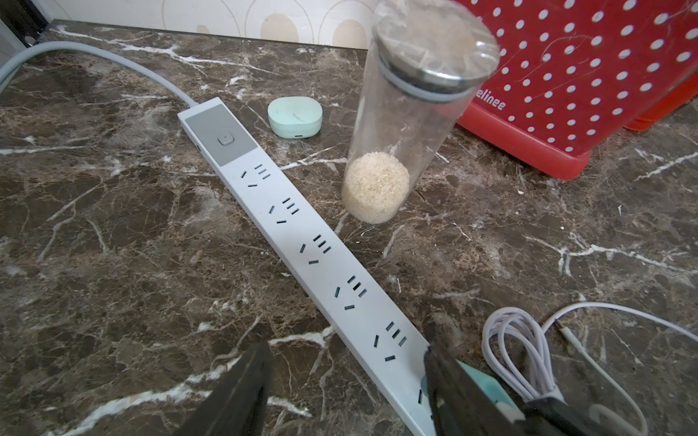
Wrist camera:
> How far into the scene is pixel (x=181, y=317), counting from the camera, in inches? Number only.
7
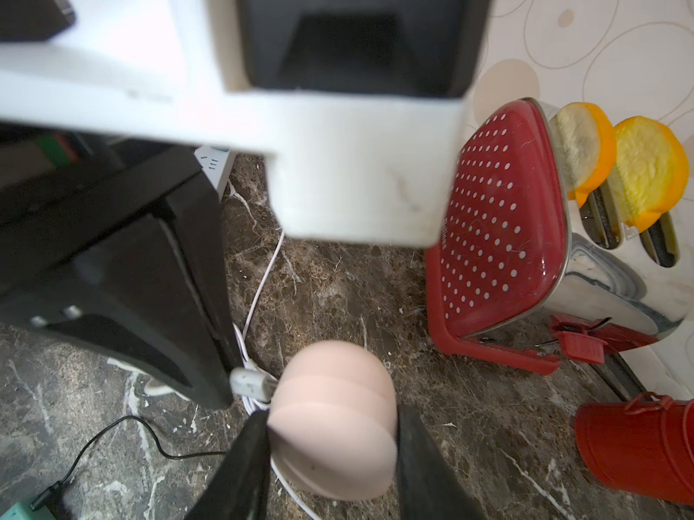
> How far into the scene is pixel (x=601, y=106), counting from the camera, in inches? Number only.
16
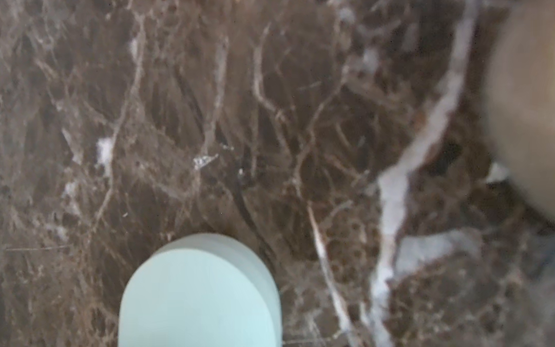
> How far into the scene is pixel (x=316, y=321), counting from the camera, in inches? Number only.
4
